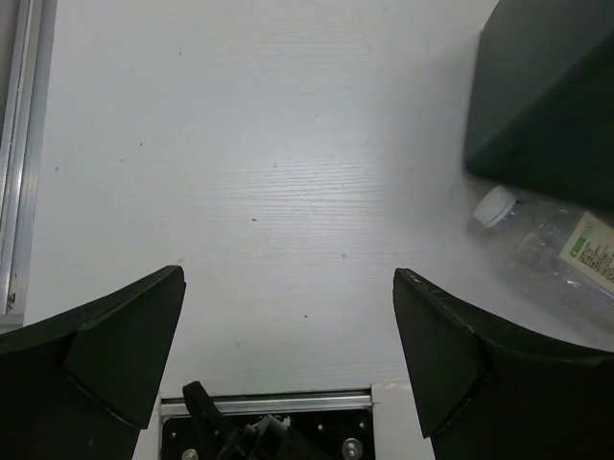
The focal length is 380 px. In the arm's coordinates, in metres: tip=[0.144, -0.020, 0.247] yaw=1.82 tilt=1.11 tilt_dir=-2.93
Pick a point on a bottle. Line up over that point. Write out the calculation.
Bottle: pixel (551, 248)
Spot straight below the gripper: (278, 301)
Offset right in the picture ≈ 0.242 m
Offset up in the picture ≈ 0.043 m
Picture right, in the arm's axes = (cos(yaw), sin(yaw)) = (cos(1.82), sin(1.82)) = (-0.247, 0.969)
Picture up, in the arm's axes = (-sin(yaw), cos(yaw)) = (-0.969, -0.247)
Move = offset right · picture right + offset up · picture up = 0.242 · (-0.247, 0.969) + 0.043 · (-0.969, -0.247) = (-0.101, 0.224) m
Goal = tip + move = (0.144, -0.020) + (-0.101, 0.224) = (0.043, 0.204) m
Distance to move = √((-0.101)² + 0.224²) = 0.246 m
Lined up already (within 0.02 m)? 0.246 ≥ 0.02, so no
